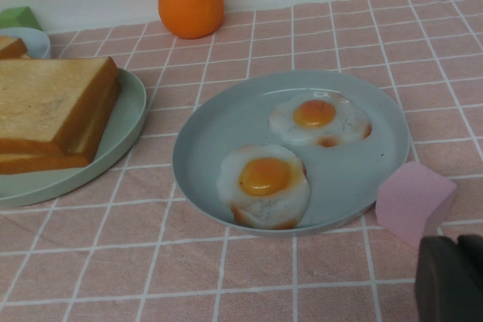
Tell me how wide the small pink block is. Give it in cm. The true width of the small pink block is 4.6 cm.
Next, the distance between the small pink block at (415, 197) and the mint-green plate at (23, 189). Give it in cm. Going straight from the small pink block at (415, 197) to the mint-green plate at (23, 189) covers 31.0 cm.
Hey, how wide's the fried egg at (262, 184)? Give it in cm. For the fried egg at (262, 184), the width is 7.0 cm.
